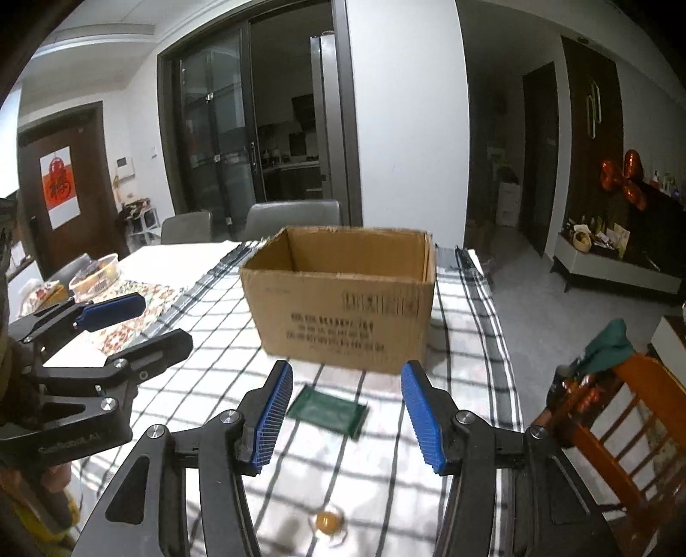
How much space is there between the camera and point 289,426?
0.285 metres

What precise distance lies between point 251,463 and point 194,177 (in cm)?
224.8

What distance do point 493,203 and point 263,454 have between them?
3.661m

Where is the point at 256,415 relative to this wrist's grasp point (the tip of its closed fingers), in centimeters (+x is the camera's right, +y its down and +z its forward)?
(-3.2, 0.5, -4.8)

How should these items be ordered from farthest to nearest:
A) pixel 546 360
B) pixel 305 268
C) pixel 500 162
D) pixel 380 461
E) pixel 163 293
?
pixel 500 162
pixel 546 360
pixel 163 293
pixel 305 268
pixel 380 461

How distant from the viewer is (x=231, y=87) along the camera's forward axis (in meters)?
1.244

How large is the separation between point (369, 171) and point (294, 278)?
123.7 centimetres

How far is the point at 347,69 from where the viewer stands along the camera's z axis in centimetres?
101.5

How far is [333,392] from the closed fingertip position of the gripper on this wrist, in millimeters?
217

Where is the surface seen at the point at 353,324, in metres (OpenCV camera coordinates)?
(0.007, 0.034, 0.304)

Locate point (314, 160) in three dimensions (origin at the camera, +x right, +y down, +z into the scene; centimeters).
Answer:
(-43.9, -184.6, 326.1)

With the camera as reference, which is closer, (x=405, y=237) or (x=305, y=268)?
(x=405, y=237)

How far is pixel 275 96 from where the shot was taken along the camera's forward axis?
2.827 meters

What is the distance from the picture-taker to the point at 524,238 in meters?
2.599

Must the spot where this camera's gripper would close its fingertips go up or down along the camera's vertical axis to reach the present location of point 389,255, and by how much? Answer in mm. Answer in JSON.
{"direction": "up", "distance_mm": 97}

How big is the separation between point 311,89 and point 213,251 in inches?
126.23

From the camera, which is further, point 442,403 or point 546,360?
point 546,360

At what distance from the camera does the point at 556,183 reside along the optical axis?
5.737 feet

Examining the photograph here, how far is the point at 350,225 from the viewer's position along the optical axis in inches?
60.61

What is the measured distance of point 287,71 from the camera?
2576mm

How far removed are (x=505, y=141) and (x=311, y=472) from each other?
3.807m

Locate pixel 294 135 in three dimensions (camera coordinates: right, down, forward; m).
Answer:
(-0.759, -2.298, 3.257)

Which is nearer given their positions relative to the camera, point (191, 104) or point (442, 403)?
point (442, 403)

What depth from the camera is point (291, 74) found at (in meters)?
2.602

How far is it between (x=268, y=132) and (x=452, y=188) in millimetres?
3187

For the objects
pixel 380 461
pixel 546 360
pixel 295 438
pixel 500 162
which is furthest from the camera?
pixel 500 162

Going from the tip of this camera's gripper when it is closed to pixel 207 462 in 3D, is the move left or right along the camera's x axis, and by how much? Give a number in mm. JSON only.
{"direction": "left", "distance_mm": 41}
